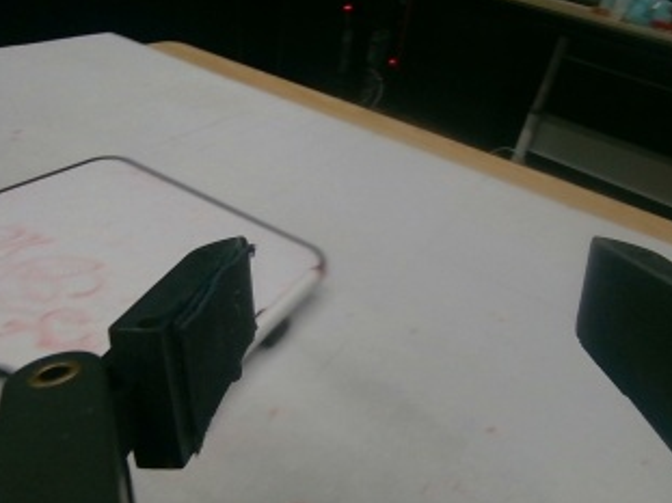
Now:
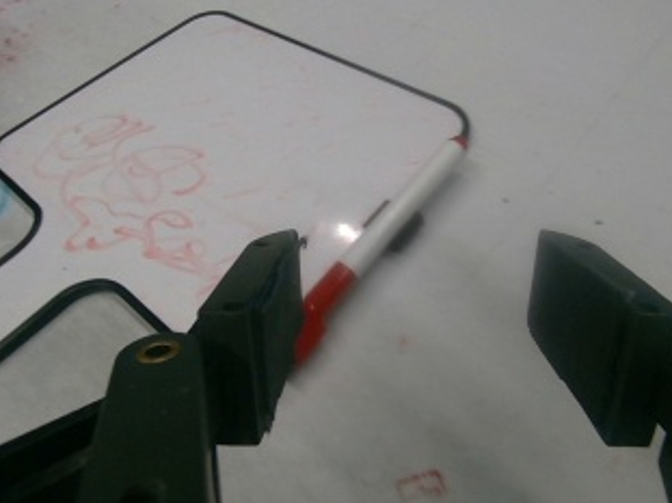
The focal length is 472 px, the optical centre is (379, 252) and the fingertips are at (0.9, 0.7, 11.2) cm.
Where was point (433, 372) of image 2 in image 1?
[297, 433]
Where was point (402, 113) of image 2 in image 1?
[275, 249]
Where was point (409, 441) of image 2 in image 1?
[279, 485]
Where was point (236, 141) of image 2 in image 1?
[134, 258]
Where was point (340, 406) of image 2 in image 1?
[222, 462]
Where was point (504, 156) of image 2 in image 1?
[348, 285]
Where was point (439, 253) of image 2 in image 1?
[300, 349]
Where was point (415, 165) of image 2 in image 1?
[283, 287]
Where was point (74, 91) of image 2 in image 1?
out of view
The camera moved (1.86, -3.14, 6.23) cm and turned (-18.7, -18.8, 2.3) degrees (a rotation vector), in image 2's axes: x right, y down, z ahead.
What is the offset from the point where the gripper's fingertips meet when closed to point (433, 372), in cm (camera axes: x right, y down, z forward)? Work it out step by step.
Same point in image 1: (297, 433)
Lens distortion: small
With the camera's turn undone = (297, 433) rotated by (18.7, 18.8, -2.3) degrees = (459, 269)
Shift in y = 269 - 372 = -103 px
Pixels from centre = 269 - 252 = 17 px
Depth = (focal length * move down - pixels from centre * move ahead) / shift = (472 * (-3.14) - 17 * 6.23) / (-103) = (-1482.08 - 105.91) / (-103) = -1587.99 / (-103) = 15.4 cm
Right of the camera = (x - centre x) * depth / focal length = (433 - 379) * 15.4 / 472 = 1.8 cm
Down from the camera = (y - centre y) * depth / focal length = (372 - 252) * 15.4 / 472 = 3.9 cm
Offset = (right, down, depth) - fingertips = (1.8, 3.9, 15.4) - (0.9, 0.7, 11.2) = (0.9, 3.2, 4.2) cm
Would closing now pinch that exact spot? no
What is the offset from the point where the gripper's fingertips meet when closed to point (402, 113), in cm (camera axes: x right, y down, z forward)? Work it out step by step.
Same point in image 1: (275, 249)
Lens distortion: small
With the camera's turn undone = (275, 249) rotated by (18.7, 18.8, -2.3) degrees = (428, 90)
Shift in x = 428 - 402 = 26 px
Pixels from centre = 428 - 379 = 49 px
Depth = (focal length * move right - pixels from centre * move ahead) / shift = (472 * 1.86 - 49 * 6.23) / 26 = (877.92 - 305.27) / 26 = 572.65 / 26 = 22.0 cm
Right of the camera = (x - centre x) * depth / focal length = (402 - 379) * 22.0 / 472 = 1.1 cm
Down from the camera = (y - centre y) * depth / focal length = (113 - 252) * 22.0 / 472 = -6.5 cm
Offset = (right, down, depth) - fingertips = (1.1, -6.5, 22.0) - (0.9, 0.7, 11.2) = (0.2, -7.2, 10.8) cm
Would closing now pinch that exact spot? no
